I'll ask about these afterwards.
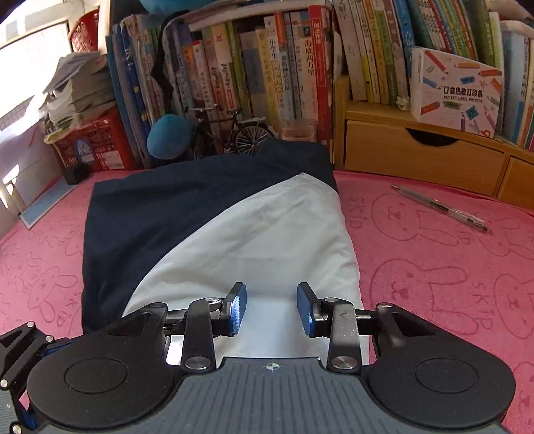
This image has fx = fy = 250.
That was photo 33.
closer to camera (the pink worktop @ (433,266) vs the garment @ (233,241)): the garment
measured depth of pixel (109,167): 44.6 centimetres
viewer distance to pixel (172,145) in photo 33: 35.4 centimetres
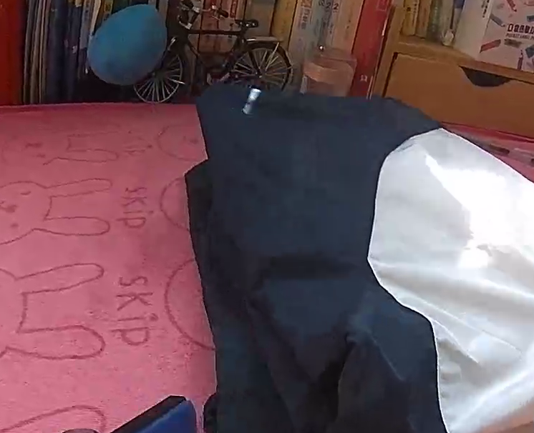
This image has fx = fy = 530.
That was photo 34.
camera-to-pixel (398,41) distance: 54.0 centimetres
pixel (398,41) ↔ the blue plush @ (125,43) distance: 28.1 centimetres
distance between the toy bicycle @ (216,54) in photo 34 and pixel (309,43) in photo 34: 10.1 centimetres
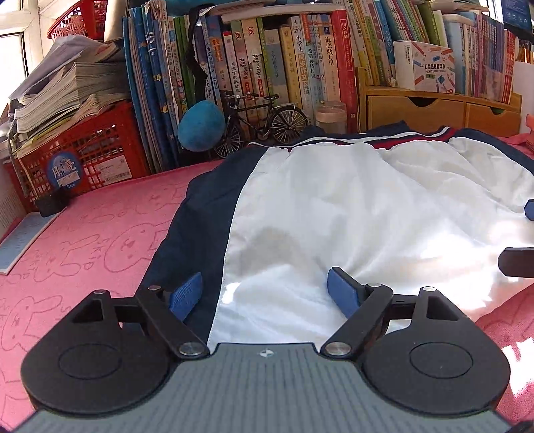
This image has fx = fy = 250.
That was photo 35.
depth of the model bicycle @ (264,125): 39.1 centimetres
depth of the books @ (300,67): 35.9 centimetres
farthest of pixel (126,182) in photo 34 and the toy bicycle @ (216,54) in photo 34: the toy bicycle @ (216,54) in photo 34
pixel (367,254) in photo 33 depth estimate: 22.4 centimetres
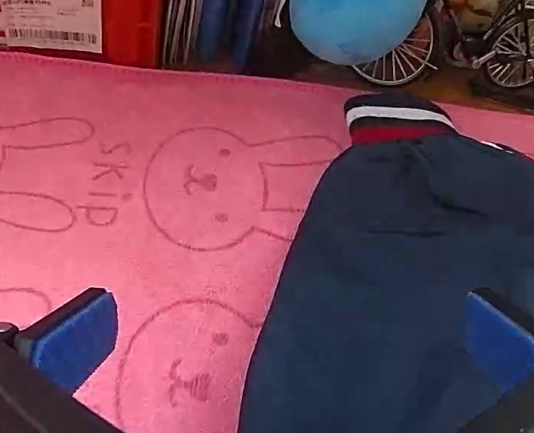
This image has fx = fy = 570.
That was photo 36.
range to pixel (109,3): 27.1 centimetres
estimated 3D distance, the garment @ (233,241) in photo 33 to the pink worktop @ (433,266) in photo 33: 18.4 centimetres
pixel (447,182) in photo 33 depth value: 27.4 centimetres
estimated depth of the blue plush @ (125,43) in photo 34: 44.8 centimetres
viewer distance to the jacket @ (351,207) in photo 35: 18.3 centimetres
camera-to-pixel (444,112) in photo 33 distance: 22.2 centimetres
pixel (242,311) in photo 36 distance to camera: 22.7 centimetres
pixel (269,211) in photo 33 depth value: 17.1 centimetres
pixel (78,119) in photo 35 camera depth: 24.1 centimetres
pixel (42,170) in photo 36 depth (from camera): 25.2 centimetres
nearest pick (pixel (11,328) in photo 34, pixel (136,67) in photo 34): pixel (11,328) in photo 34
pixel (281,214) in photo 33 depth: 17.3 centimetres
